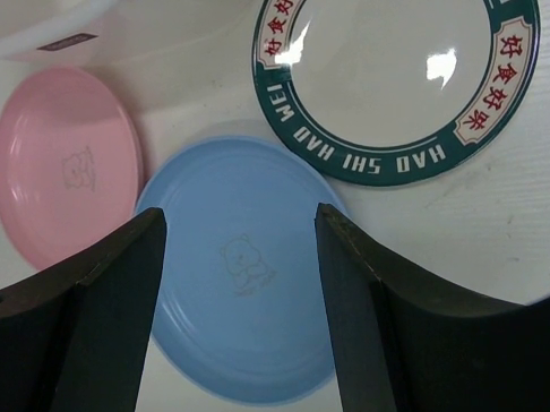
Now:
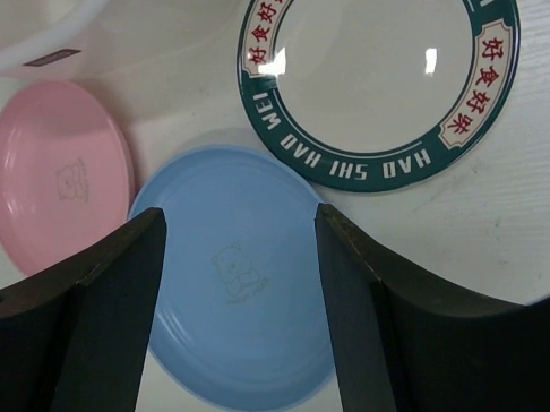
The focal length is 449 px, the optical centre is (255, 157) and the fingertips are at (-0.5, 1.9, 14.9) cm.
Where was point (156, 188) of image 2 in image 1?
[165, 179]
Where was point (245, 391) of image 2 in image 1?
[249, 383]
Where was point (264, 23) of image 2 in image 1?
[280, 15]
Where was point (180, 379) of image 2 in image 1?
[184, 370]
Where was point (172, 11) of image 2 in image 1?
[190, 0]
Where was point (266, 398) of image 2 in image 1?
[271, 391]
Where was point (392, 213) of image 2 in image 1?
[403, 207]
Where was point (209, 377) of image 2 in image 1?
[214, 369]
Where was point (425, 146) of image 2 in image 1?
[439, 141]
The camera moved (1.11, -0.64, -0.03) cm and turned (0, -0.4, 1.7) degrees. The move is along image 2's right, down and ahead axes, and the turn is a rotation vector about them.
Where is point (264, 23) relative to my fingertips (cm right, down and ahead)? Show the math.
In image 1: (280, 15)
Lens distortion: small
Without the rotation = (280, 15) rotated by (0, 0.4, -1.7) degrees = (279, 14)
Disparity in x = 279 - 264 = 15 px
Pixels from centre = 279 - 255 = 24 px
Depth = (focal length · move right - pixels from centre · move ahead) / disparity = (449 · 1.11 - 24 · (-0.03)) / 15 = (498.39 - (-0.72)) / 15 = 499.11 / 15 = 33.3 cm
Right of the camera = (x - centre x) · depth / focal length = (264 - 255) · 33.3 / 449 = 0.7 cm
Down from the camera = (y - centre y) · depth / focal length = (23 - 157) · 33.3 / 449 = -9.9 cm
Offset = (right, down, depth) - fingertips = (0.7, -9.9, 33.3) - (-0.5, 1.9, 14.9) = (1.2, -11.8, 18.4) cm
Between the fingers? no
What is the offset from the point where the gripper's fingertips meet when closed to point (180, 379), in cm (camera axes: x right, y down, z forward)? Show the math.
In image 1: (184, 370)
Lens distortion: small
Without the rotation = (184, 370) rotated by (0, 0.4, -1.7) degrees = (194, 372)
Disparity in x = 194 - 180 = 14 px
Pixels from centre = 194 - 255 = -61 px
Depth = (focal length · move right - pixels from centre · move ahead) / disparity = (449 · 1.11 - (-61) · (-0.03)) / 14 = (498.39 - 1.83) / 14 = 496.56 / 14 = 35.5 cm
Right of the camera ≈ -6.0 cm
Down from the camera ≈ 17.8 cm
Offset = (right, down, depth) - fingertips = (-6.0, 17.8, 35.5) - (-0.5, 1.9, 14.9) = (-5.5, 15.9, 20.6) cm
Between the fingers? no
